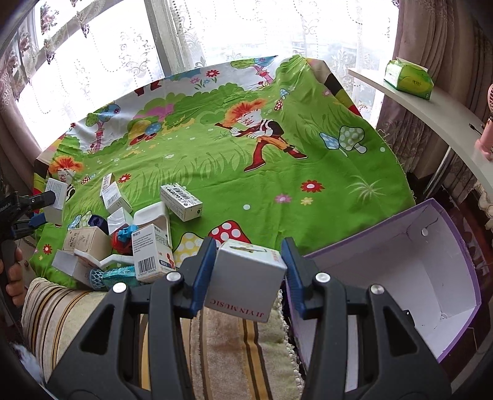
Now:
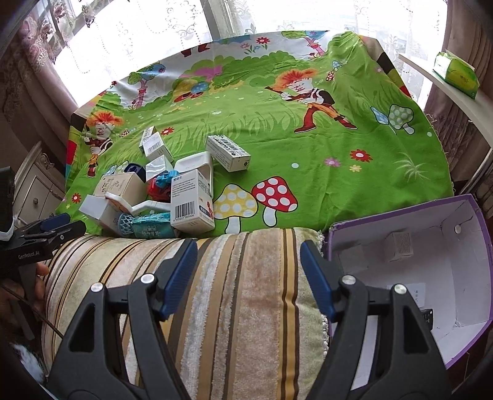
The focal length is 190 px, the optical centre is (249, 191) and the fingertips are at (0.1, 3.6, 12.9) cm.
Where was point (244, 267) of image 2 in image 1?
[206, 318]
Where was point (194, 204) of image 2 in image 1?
[154, 259]
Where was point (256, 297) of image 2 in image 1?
[219, 343]
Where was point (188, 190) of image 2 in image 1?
[147, 245]
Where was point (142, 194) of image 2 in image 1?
[107, 247]
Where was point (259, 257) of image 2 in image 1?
[218, 307]
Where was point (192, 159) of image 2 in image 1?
[149, 210]
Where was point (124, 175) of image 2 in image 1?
[89, 229]
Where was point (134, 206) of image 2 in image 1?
[101, 260]
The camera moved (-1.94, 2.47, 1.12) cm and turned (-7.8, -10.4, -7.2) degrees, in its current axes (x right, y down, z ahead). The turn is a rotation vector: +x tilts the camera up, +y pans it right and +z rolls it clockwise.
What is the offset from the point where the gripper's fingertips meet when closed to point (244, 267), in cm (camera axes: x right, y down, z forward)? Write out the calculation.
In image 1: (206, 318)
Lens distortion: too large to triangulate
Depth by eye ≈ 13.7 cm
Right of the camera ≈ -0.4 cm
Down from the camera ≈ 5.9 cm
From the fingertips = (right, down, depth) - fingertips = (-0.4, 5.9, 13.7) - (0.1, 3.6, 12.9) = (-0.5, 2.3, 0.8) cm
Would closing now pinch that exact spot? no
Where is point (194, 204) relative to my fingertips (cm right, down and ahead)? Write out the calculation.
In image 1: (154, 259)
Lens distortion: too large to triangulate
Depth by eye ≈ 20.4 cm
Right of the camera ≈ -6.1 cm
Down from the camera ≈ 1.4 cm
From the fingertips = (right, down, depth) - fingertips = (-6.1, 1.4, 20.4) - (0.1, 3.6, 12.9) = (-6.2, -2.2, 7.5) cm
Would closing now pinch that exact spot? no
